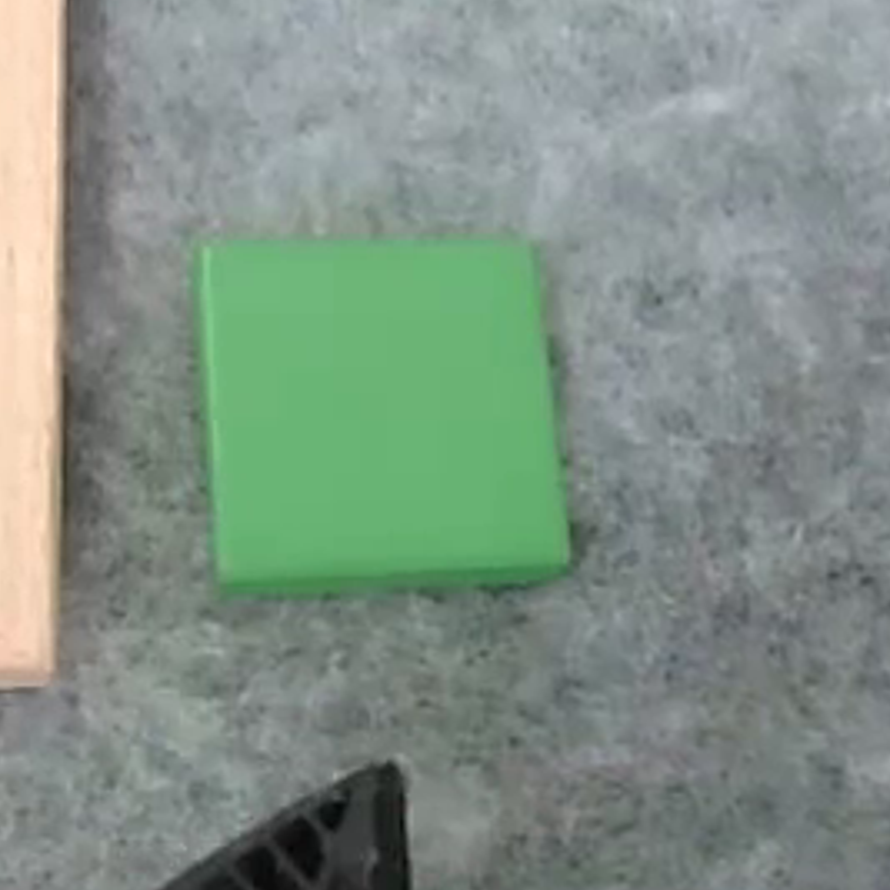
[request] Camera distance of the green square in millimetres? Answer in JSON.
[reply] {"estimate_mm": 154}
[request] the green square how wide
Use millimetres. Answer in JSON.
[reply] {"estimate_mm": 36}
